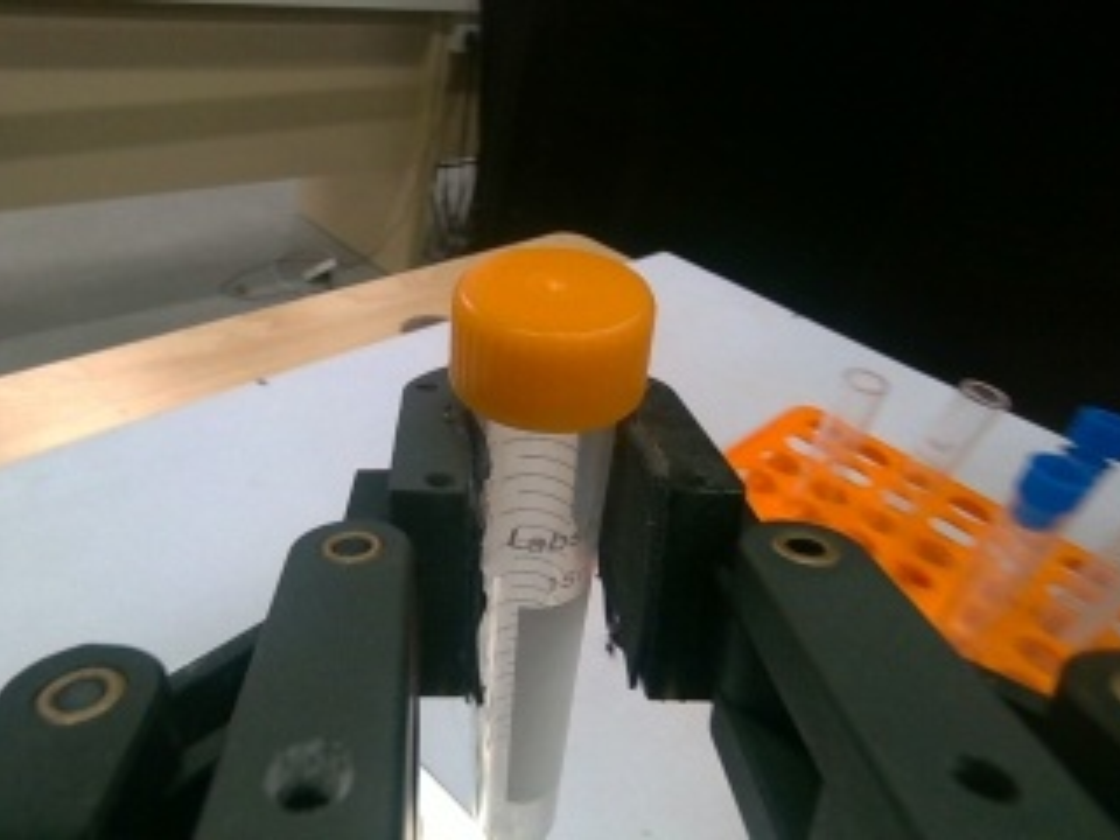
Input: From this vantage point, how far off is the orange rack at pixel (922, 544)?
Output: 30.7 cm.
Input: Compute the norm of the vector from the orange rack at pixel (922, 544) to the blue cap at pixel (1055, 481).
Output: 10.2 cm.
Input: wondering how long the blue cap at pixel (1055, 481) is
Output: 2.2 cm.
